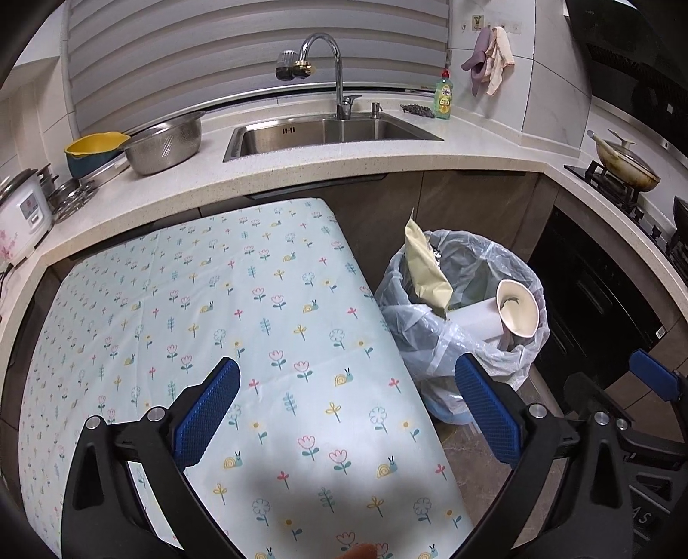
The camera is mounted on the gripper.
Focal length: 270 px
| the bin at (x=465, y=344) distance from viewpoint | 10.1 inches |
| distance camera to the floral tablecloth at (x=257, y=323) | 11.5 inches |
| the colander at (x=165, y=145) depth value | 19.1 inches |
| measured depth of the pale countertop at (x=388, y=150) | 20.7 inches |
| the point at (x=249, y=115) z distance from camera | 31.6 inches |
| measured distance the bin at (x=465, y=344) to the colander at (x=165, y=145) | 29.0 inches |
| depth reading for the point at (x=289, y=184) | 19.1 inches |
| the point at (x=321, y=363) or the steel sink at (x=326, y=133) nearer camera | The point at (x=321, y=363) |
